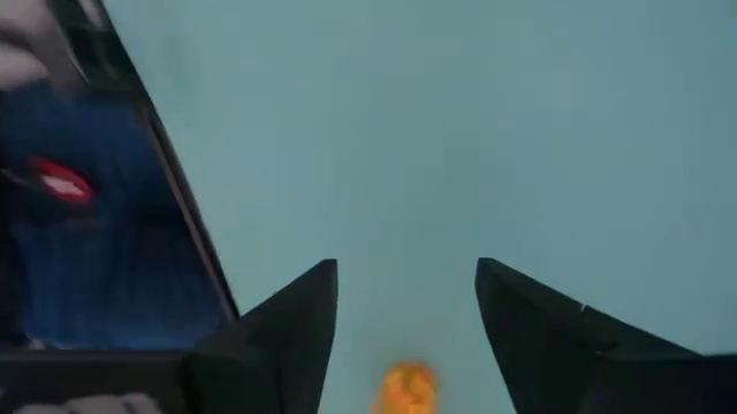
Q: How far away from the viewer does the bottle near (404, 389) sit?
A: About 9.6 in
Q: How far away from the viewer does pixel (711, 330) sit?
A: About 7.8 in
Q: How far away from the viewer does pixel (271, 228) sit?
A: About 10.1 in
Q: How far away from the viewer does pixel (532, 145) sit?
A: About 8.0 in
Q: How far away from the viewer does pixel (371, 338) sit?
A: About 9.9 in
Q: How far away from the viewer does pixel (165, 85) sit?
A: About 10.1 in
